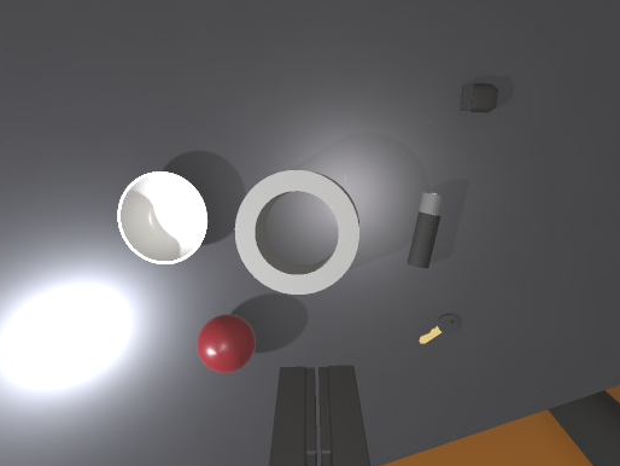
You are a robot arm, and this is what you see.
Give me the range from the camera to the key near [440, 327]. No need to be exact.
45 cm.
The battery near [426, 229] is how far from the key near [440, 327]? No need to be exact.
10 cm.
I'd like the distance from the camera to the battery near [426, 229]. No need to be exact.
43 cm.
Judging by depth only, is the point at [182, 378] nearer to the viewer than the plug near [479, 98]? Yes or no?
No.
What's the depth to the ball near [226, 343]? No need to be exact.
43 cm.
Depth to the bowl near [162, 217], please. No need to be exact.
47 cm.
